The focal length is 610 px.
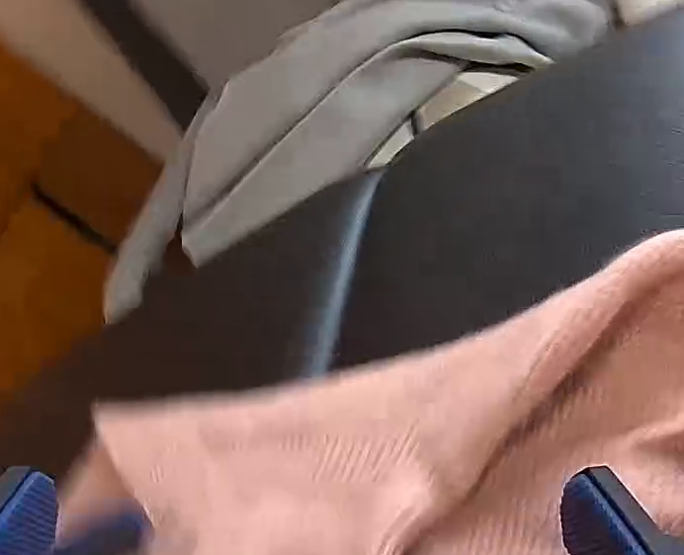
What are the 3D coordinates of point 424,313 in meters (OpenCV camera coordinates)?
(0.038, 0.017, 0.282)

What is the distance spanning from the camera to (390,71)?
62.1cm

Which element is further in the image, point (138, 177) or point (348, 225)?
point (138, 177)

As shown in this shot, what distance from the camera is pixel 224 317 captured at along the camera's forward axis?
1.431 ft

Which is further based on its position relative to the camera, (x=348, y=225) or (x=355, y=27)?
(x=355, y=27)

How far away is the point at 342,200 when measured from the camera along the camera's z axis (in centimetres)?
40.6

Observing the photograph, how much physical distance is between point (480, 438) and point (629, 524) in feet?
0.261

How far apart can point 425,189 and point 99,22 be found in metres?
0.984

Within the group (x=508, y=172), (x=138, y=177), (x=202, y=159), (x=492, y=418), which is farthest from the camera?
(x=138, y=177)

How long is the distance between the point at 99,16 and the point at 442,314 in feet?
3.486

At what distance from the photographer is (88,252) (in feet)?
4.318

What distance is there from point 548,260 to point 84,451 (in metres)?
0.441

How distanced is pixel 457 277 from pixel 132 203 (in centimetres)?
130.4

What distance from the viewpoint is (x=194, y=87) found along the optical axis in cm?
108.1

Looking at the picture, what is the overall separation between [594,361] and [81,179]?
1.413 metres

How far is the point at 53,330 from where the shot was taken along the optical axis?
3.935ft

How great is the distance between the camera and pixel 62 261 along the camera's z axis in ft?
4.147

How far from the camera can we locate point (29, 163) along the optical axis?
1.276 metres

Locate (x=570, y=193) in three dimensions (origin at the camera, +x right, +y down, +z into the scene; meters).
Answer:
(0.101, -0.037, 0.253)

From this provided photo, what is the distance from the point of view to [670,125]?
22.7 centimetres

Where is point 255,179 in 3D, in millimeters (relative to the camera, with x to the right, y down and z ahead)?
(-104, -119, 725)

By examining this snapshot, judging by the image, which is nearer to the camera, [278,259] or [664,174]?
[664,174]

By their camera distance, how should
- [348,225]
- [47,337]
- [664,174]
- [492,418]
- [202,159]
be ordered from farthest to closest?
[47,337] > [202,159] > [348,225] > [664,174] > [492,418]
